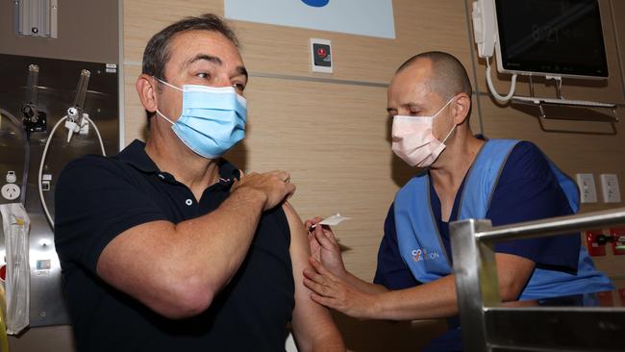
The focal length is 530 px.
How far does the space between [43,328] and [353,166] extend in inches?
47.1

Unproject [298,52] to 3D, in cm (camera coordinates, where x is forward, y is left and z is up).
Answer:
(208, 5, 48)

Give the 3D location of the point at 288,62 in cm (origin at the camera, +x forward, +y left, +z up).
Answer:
(205, 9, 44)

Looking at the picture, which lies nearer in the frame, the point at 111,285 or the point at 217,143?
the point at 111,285

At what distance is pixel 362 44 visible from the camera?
2.21 metres

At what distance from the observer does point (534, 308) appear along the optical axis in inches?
24.1

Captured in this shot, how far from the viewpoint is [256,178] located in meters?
1.42

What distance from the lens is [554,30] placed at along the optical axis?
247 centimetres

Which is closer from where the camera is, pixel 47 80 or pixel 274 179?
pixel 274 179

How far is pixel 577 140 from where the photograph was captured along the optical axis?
2588mm

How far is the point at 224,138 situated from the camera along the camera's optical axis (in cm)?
144

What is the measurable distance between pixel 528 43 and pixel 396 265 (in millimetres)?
1260

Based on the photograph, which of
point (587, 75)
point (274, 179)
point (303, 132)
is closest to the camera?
point (274, 179)

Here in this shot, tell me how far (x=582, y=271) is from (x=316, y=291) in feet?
2.69

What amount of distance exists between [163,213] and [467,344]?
2.48 feet

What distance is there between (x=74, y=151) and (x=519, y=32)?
1.91 metres

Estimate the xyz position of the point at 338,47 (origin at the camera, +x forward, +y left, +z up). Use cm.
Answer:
(216, -11, 52)

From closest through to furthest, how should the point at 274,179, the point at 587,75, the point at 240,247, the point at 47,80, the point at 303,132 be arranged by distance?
1. the point at 240,247
2. the point at 274,179
3. the point at 47,80
4. the point at 303,132
5. the point at 587,75

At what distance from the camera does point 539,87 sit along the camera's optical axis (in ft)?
8.39

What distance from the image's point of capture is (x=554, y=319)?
591 mm

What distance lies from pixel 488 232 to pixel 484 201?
3.26 ft

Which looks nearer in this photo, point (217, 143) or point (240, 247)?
point (240, 247)

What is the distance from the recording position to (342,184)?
6.77 ft
